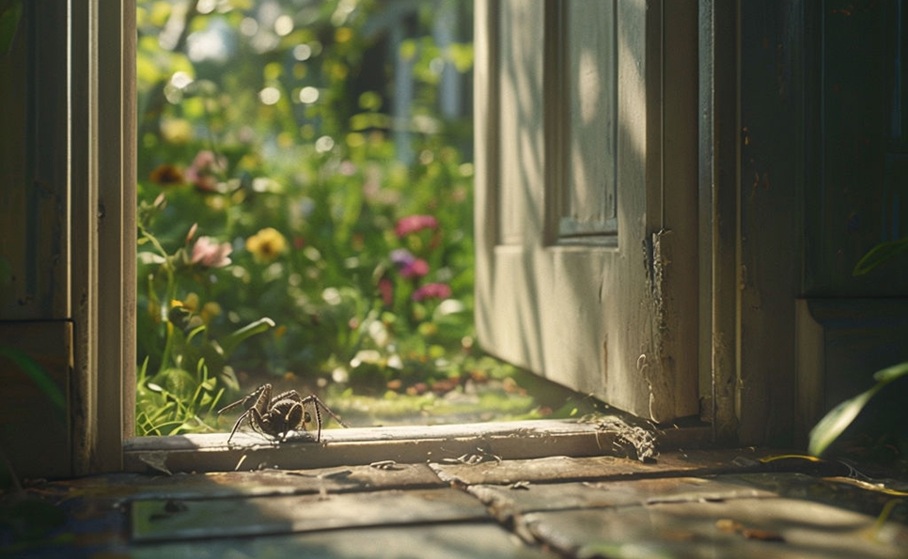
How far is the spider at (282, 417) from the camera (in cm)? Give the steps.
Endpoints: (217, 414), (332, 411)
Actual span ~ 22.1 cm
Span in the image = sqrt((332 - 217)**2 + (414 - 411)**2) = 115 px
Focal length ~ 900 px
Distance from the camera = focal length * actual span / span in the image = 900 * 22.1 / 115 = 173.0 cm
